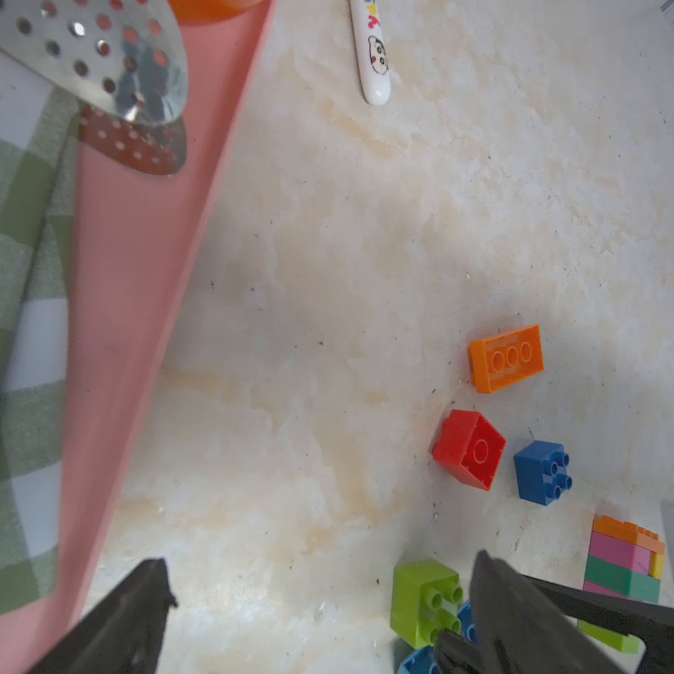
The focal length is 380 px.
- Give the depth of the blue brick seen at (543, 481) relative to the camera.
Options: 94mm | 58mm | 252mm | 154mm
- 252mm
- Tell me the distance between the camera and the lime square plastic brick seen at (428, 593).
Options: 570mm | 275mm | 191mm | 396mm
- 191mm
- How wide does the hand have to open to take the blue brick seen at (543, 481)?
Options: 60mm | 34mm | 105mm | 185mm
- 34mm
- Depth of the orange long brick seen at (622, 529) from the viewer?
Options: 307mm | 665mm | 452mm | 208mm
- 307mm
